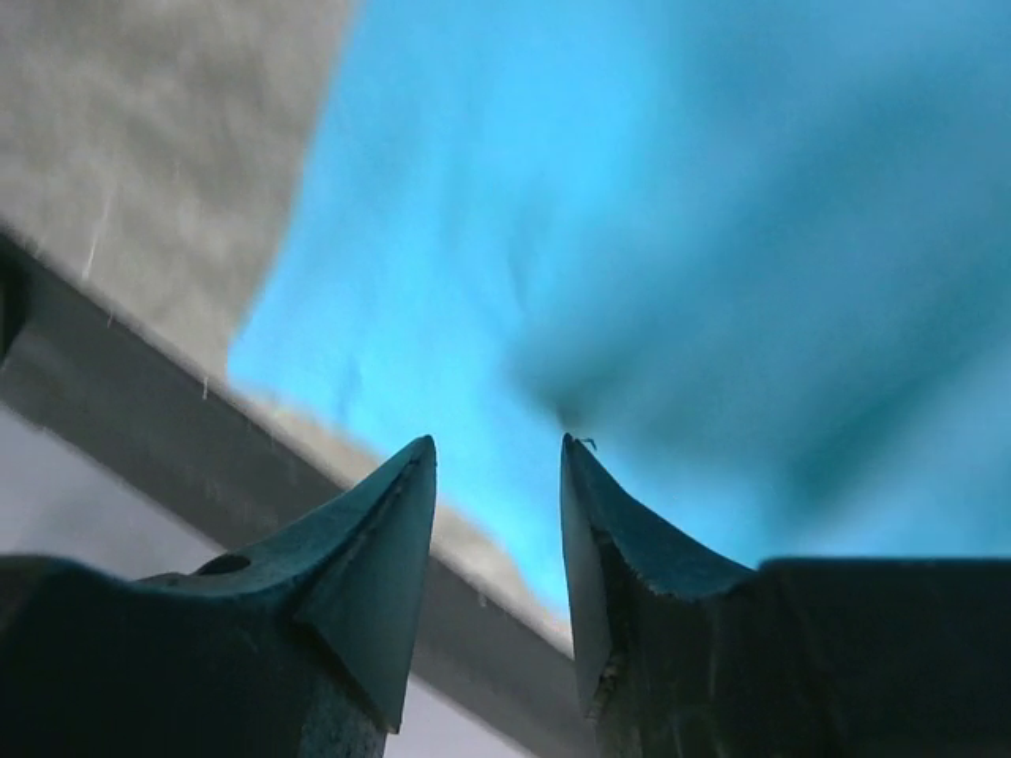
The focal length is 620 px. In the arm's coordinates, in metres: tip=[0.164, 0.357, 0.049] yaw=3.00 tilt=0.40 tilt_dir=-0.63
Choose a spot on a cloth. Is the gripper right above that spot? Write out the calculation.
Cloth: pixel (697, 236)
Spot straight below the gripper: (540, 373)
Gap right in the picture ≈ 0.035 m
Gap up in the picture ≈ 0.048 m
Picture right, in the arm's axes = (cos(yaw), sin(yaw)) = (cos(3.00), sin(3.00)) = (-0.990, 0.141)
Picture up, in the arm's axes = (-sin(yaw), cos(yaw)) = (-0.141, -0.990)
Move = gap right × picture right + gap up × picture up = 0.035 × (-0.990, 0.141) + 0.048 × (-0.141, -0.990) = (-0.041, -0.043) m
Target = tip + move = (0.164, 0.357) + (-0.041, -0.043) = (0.123, 0.314) m
Length of the move = √((-0.041)² + (-0.043)²) = 0.059 m
Lined up (within 0.02 m)? 0.059 ≥ 0.02, so no
